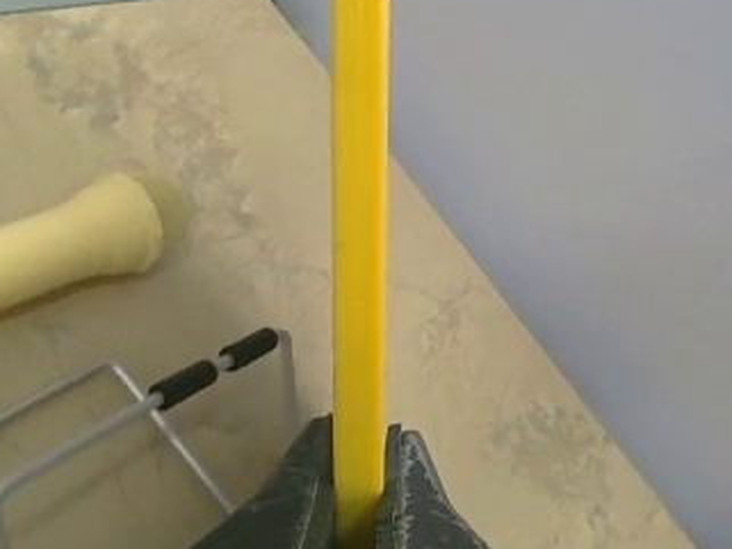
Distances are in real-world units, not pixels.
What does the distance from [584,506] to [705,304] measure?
17.6cm

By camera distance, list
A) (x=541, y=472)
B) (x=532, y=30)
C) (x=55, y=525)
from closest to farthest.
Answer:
(x=55, y=525), (x=541, y=472), (x=532, y=30)

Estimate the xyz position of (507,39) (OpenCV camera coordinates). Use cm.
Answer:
(10.5, -17.3, 65.7)

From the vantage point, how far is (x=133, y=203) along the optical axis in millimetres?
430

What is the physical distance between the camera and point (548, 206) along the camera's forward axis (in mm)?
681

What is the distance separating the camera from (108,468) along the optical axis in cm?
39.8

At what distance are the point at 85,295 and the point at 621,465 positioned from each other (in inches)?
16.33

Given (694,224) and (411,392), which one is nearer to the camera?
(411,392)

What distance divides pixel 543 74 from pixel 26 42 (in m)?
0.350

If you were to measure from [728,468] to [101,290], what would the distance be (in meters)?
0.490

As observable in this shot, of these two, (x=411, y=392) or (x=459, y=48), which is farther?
(x=459, y=48)

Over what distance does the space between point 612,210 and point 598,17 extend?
0.459 ft

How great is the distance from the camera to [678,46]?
59.6cm

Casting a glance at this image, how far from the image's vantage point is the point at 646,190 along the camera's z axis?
638 mm

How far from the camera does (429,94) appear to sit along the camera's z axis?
2.310 feet

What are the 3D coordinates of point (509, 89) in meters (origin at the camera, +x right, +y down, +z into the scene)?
(0.109, -0.139, 0.669)

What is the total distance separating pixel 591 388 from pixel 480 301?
0.425 feet

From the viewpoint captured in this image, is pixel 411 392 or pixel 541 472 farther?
pixel 541 472

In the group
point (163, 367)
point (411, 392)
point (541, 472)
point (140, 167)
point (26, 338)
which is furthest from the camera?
point (541, 472)

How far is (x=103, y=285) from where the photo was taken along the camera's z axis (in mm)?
451

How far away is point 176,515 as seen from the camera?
0.405m

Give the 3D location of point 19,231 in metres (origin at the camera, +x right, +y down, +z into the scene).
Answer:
(-0.152, -0.019, 0.398)

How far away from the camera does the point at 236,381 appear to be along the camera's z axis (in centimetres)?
47.1
